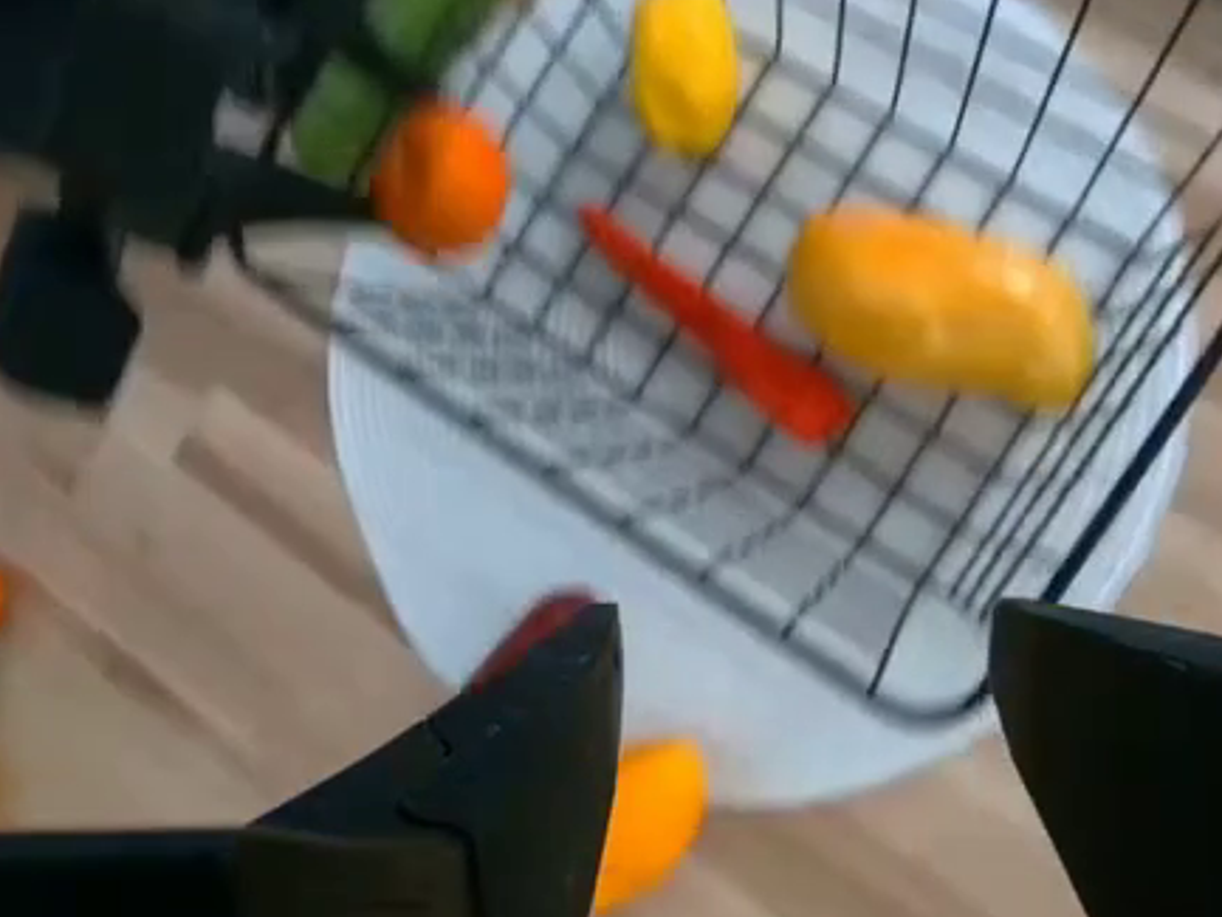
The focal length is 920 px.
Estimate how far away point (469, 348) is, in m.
0.42
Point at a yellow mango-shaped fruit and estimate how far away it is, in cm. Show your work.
Position in the image: (924, 297)
Edges: (789, 275), (1091, 332)
Apparent size = √((1091 - 789)² + (332 - 275)²) = 307 px
Real size ≈ 11.1 cm
Distance from the camera = focal length · real size / apparent size = 920 · 11.1 / 307 = 33.3 cm
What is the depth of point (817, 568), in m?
0.38
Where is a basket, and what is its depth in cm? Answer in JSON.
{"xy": [963, 108], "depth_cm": 35.9}
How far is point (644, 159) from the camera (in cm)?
40.6
